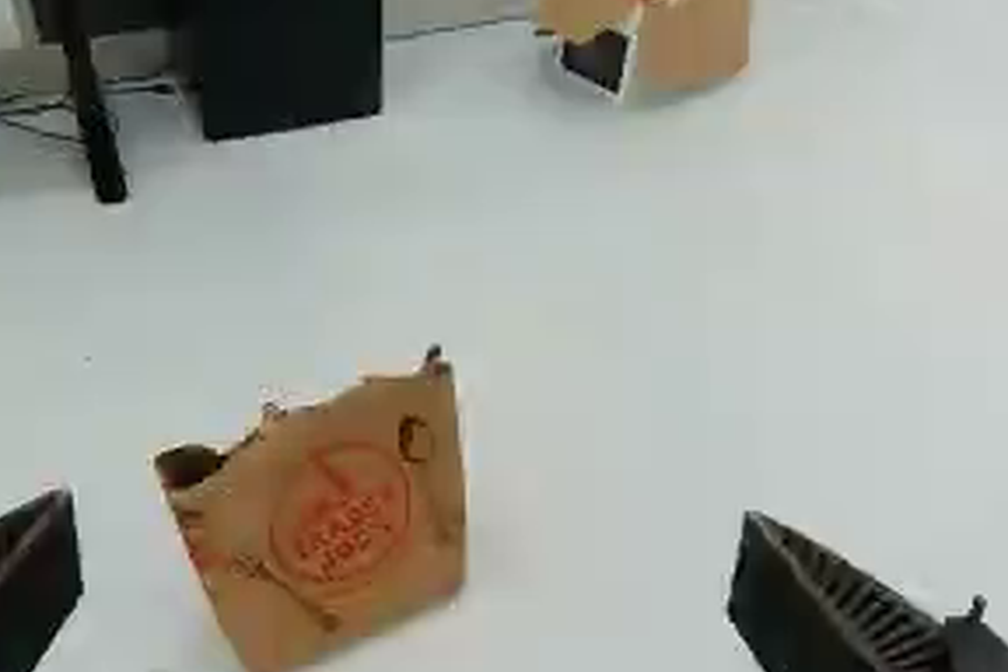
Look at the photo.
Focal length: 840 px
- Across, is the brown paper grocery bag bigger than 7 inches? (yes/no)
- Yes
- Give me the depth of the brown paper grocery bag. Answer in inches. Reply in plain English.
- 36.5 inches or so.
